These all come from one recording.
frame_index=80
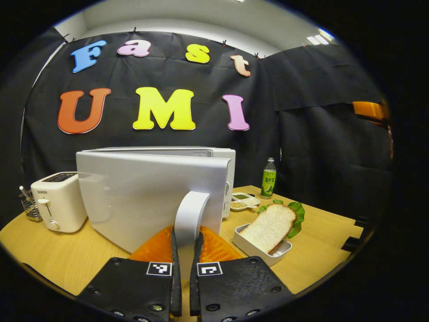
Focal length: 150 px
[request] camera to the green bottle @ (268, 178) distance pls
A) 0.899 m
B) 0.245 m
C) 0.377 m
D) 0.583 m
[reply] D)
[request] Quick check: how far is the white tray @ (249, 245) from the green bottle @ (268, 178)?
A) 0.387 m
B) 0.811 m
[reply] A)
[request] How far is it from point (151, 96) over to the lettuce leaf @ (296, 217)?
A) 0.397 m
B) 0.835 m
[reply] B)
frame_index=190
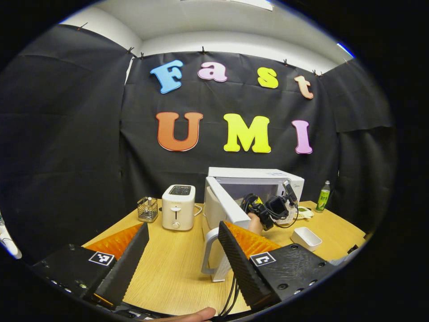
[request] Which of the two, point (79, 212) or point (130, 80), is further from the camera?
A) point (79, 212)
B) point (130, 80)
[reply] B)
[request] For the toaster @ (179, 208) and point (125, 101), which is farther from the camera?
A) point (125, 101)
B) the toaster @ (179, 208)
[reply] A)
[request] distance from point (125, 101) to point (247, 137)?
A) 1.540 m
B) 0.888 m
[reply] B)
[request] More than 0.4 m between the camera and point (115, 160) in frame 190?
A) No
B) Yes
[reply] B)
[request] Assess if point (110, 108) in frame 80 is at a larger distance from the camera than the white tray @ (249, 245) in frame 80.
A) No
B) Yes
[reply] B)
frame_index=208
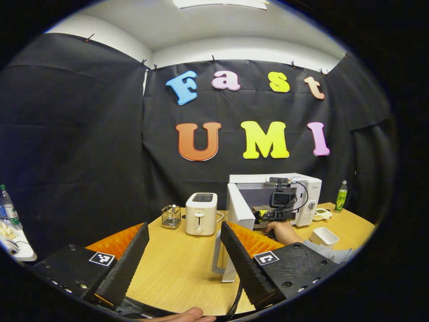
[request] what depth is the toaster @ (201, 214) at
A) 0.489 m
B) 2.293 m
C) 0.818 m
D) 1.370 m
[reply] A)
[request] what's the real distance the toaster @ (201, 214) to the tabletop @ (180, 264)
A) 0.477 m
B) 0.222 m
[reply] B)
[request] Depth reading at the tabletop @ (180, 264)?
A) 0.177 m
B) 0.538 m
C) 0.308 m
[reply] C)
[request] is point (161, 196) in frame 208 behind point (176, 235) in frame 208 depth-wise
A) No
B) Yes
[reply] B)
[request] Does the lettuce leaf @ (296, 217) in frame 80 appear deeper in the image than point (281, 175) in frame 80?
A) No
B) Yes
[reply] A)
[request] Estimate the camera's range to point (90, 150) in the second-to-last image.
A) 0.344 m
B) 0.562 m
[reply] B)
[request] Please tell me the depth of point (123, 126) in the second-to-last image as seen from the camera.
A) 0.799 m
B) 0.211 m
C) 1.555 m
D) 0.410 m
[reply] A)
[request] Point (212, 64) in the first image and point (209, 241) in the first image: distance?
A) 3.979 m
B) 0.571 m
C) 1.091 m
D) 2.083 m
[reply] C)
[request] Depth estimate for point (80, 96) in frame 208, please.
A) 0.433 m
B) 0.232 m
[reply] A)
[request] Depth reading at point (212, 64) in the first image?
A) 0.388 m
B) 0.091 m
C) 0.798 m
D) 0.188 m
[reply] C)
